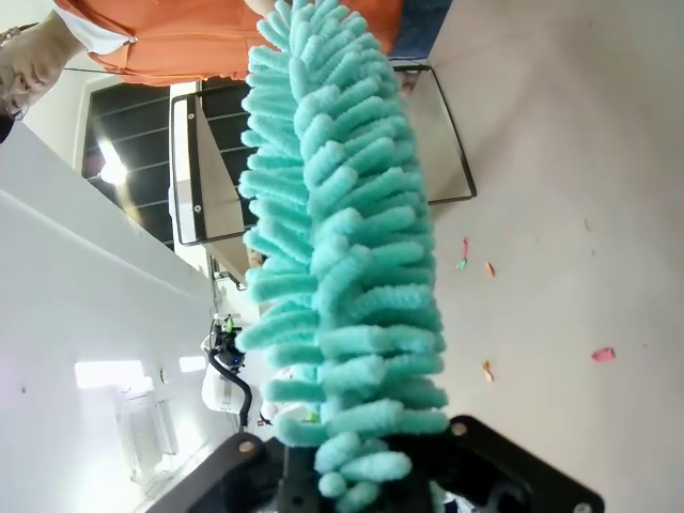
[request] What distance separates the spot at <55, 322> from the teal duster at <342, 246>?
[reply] roughly 254.9 centimeters
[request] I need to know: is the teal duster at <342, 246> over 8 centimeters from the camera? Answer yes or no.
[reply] yes
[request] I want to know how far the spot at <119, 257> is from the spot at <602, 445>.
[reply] roughly 348.4 centimeters
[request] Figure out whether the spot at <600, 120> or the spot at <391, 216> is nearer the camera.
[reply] the spot at <391, 216>
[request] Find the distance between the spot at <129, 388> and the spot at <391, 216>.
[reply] roughly 330.2 centimeters
